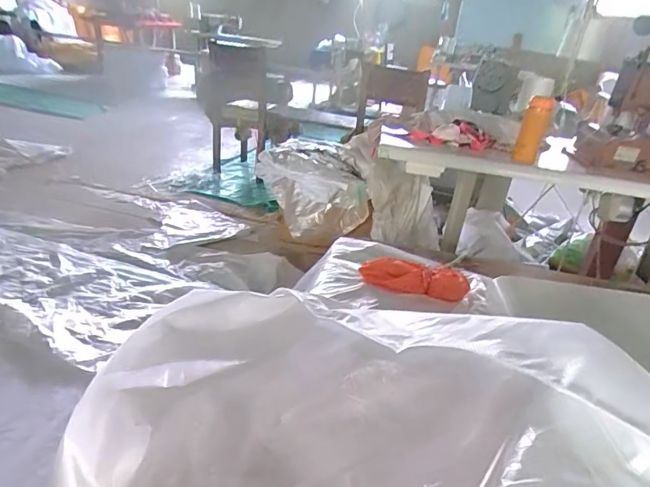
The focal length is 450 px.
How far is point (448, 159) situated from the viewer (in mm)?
1300

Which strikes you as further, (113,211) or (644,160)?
(113,211)

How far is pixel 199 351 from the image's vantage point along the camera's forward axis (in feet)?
2.413

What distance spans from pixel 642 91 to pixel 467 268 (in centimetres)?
63.7

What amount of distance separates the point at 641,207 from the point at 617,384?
148.2 cm

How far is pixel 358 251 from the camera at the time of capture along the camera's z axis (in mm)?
1242

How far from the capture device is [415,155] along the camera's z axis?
4.253ft

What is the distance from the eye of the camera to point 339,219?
1903mm

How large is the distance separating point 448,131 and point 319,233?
801mm

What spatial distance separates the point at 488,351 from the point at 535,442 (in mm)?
117

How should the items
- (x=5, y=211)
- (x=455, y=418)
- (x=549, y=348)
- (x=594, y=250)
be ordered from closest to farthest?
(x=549, y=348) → (x=455, y=418) → (x=594, y=250) → (x=5, y=211)

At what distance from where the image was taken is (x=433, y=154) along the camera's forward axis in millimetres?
1297

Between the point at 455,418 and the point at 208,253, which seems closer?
the point at 455,418

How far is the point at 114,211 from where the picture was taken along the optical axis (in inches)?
89.95

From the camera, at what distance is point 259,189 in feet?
8.653

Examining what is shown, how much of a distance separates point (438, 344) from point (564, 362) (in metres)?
0.130

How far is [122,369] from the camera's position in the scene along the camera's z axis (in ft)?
2.479

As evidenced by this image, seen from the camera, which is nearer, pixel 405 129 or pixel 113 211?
pixel 405 129

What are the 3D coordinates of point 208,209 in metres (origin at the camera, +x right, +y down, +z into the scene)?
(-0.612, -0.179, 2.341)

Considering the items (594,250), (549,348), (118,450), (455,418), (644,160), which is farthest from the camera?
(594,250)

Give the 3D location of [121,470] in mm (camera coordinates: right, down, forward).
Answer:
(-328, 368, 716)

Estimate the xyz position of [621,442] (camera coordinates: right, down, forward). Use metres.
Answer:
(0.237, 0.159, 0.359)

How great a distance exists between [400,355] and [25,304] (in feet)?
4.799
